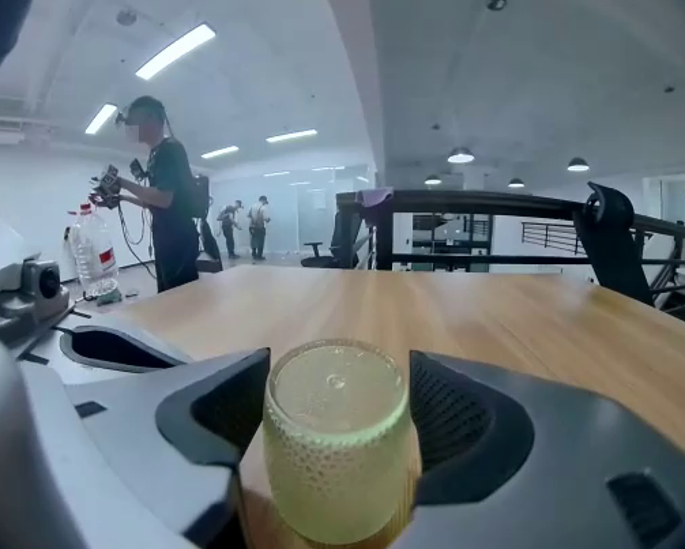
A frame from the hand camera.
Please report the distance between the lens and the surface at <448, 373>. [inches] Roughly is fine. Around 3 inches.
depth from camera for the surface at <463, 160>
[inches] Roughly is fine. The surface at <463, 160> sits about 130 inches away.
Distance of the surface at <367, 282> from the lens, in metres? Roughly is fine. Estimated at 0.53 metres.
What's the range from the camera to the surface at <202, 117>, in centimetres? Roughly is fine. The depth is 302 centimetres.
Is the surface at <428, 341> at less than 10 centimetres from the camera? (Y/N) N.
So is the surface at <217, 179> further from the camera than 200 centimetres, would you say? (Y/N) Y.
